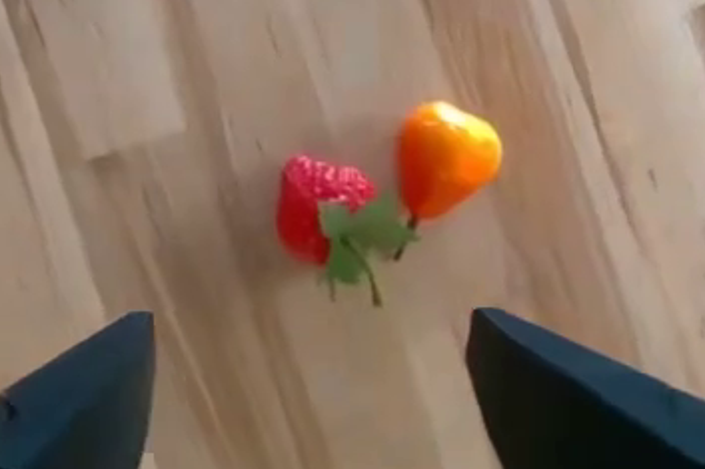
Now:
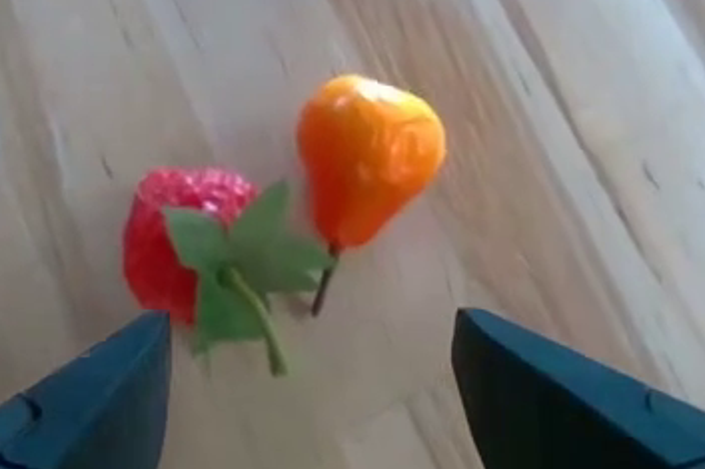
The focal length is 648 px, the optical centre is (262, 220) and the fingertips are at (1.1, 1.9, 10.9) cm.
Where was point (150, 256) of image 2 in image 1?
[300, 226]
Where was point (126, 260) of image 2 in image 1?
[279, 222]
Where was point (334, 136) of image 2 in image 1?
[423, 148]
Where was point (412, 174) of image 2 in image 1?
[475, 179]
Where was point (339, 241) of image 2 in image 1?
[419, 214]
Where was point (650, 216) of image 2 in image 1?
[646, 207]
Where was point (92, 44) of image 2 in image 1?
[251, 52]
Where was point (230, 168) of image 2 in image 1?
[348, 158]
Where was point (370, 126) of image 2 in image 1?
[450, 144]
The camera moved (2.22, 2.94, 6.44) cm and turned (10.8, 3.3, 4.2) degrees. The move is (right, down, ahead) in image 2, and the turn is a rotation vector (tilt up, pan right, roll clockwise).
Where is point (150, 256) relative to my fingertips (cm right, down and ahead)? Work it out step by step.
Same point in image 1: (300, 226)
Lens distortion: small
With the camera's turn undone = (300, 226) rotated by (-10.8, -3.3, -4.2) degrees = (268, 348)
Shift in x = 268 - 150 = 118 px
Pixels from centre = 268 - 262 = 6 px
Depth = (focal length × move right - pixels from centre × move ahead) / shift = (648 × 2.22 - 6 × 6.44) / 118 = (1438.56 - 38.64) / 118 = 1399.92 / 118 = 11.9 cm
Right of the camera = (x - centre x) × depth / focal length = (150 - 262) × 11.9 / 648 = -2.1 cm
Down from the camera = (y - centre y) × depth / focal length = (256 - 220) × 11.9 / 648 = 0.7 cm
From the fingertips = (right, down, depth) - fingertips = (-2.1, 0.7, 11.9) - (1.1, 1.9, 10.9) = (-3.2, -1.2, 1.0) cm
Would closing now pinch that exact spot? maybe
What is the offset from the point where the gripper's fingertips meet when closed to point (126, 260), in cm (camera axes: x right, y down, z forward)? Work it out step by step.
Same point in image 1: (279, 222)
Lens distortion: small
With the camera's turn undone = (279, 222) rotated by (-10.8, -3.3, -4.2) degrees = (246, 346)
Shift in x = 246 - 126 = 120 px
Pixels from centre = 246 - 262 = -16 px
Depth = (focal length × move right - pixels from centre × move ahead) / shift = (648 × 2.22 - (-16) × 6.44) / 120 = (1438.56 - (-103.04)) / 120 = 1541.6 / 120 = 12.8 cm
Right of the camera = (x - centre x) × depth / focal length = (126 - 262) × 12.8 / 648 = -2.7 cm
Down from the camera = (y - centre y) × depth / focal length = (260 - 220) × 12.8 / 648 = 0.8 cm
From the fingertips = (right, down, depth) - fingertips = (-2.7, 0.8, 12.8) - (1.1, 1.9, 10.9) = (-3.8, -1.1, 1.9) cm
Would closing now pinch that exact spot? no
